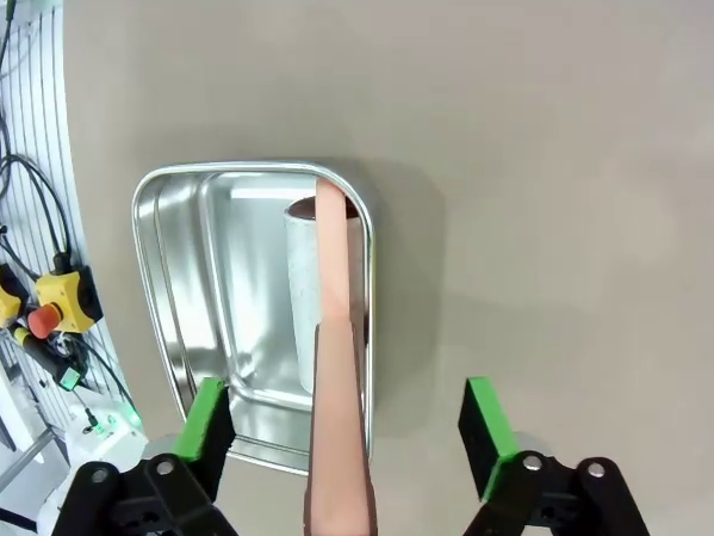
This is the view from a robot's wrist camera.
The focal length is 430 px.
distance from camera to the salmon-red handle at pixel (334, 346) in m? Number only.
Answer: 0.156
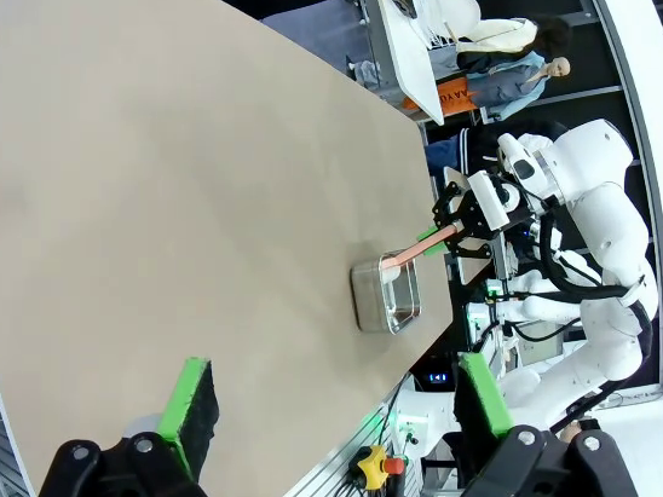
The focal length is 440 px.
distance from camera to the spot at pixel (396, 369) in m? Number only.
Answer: 0.788
